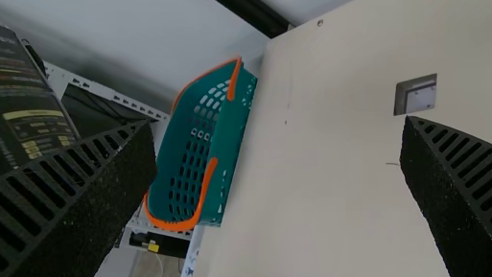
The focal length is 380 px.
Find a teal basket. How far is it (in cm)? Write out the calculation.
Position in the image: (187, 196)
Edges: (177, 231), (219, 66)
Size in the image = sqrt((219 - 177)**2 + (231 - 66)**2) = 170 px
Real size ~ 38.5 cm
Depth = focal length * real size / size in the image = 380 * 38.5 / 170 = 86.1 cm
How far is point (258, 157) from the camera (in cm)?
71.0
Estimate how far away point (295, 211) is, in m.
0.587
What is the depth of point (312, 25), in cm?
74.4
